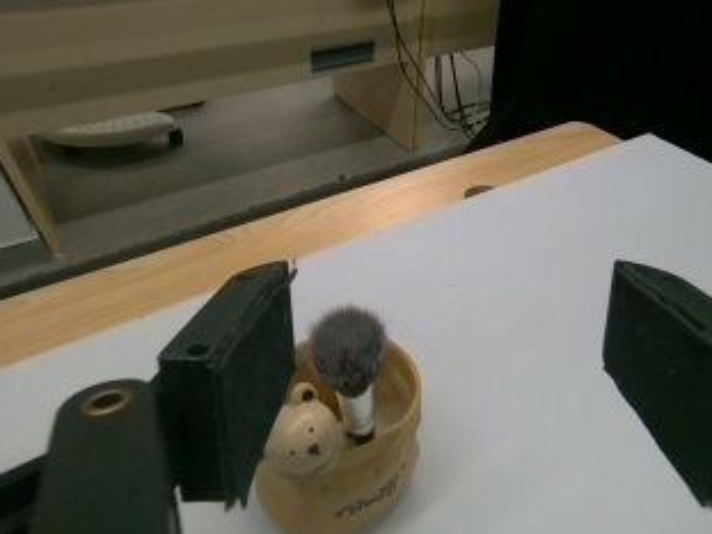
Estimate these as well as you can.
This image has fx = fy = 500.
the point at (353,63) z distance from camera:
151.9 cm
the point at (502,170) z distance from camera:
55.9 cm
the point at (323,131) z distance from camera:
191.3 cm
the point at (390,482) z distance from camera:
23.6 cm
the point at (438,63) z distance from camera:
177.0 cm
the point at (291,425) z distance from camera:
18.9 cm
